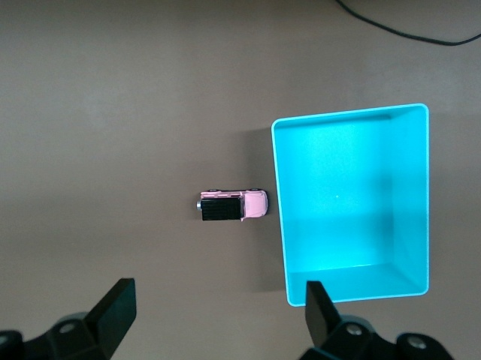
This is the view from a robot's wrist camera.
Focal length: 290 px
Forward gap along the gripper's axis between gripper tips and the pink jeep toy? 37.0 centimetres.
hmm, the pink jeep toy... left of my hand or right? Left.
